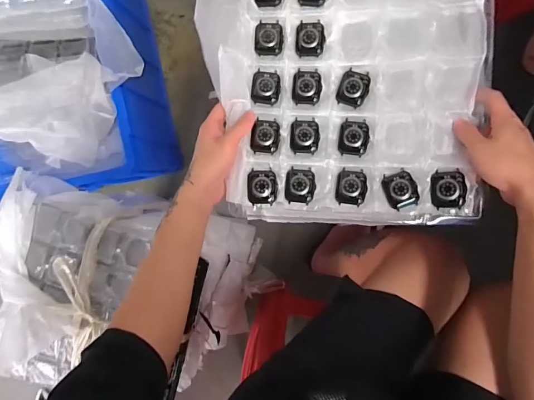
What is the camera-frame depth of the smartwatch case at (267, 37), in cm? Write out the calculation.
Edge pixels: (268, 22), (268, 55)
Real size parallel to the image plane: about 4.4 cm
Apparent size = 55 - 22 = 33 px
Focal length: about 360 px
Distance from the camera = focal length * real size / apparent size = 360 * 4.4 / 33 = 48.0 cm
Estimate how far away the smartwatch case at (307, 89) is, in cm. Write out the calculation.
Edge pixels: (307, 70), (307, 104)
Real size parallel to the image plane: about 4.4 cm
Apparent size = 104 - 70 = 34 px
Distance from the camera = focal length * real size / apparent size = 360 * 4.4 / 34 = 46.6 cm
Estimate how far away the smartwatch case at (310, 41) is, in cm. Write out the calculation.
Edge pixels: (310, 22), (310, 56)
Real size parallel to the image plane: about 4.6 cm
Apparent size = 56 - 22 = 34 px
Distance from the camera = focal length * real size / apparent size = 360 * 4.6 / 34 = 48.7 cm
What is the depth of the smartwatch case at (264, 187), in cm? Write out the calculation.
Edge pixels: (262, 170), (262, 204)
Real size parallel to the image plane: about 4.4 cm
Apparent size = 204 - 170 = 34 px
Distance from the camera = focal length * real size / apparent size = 360 * 4.4 / 34 = 46.6 cm
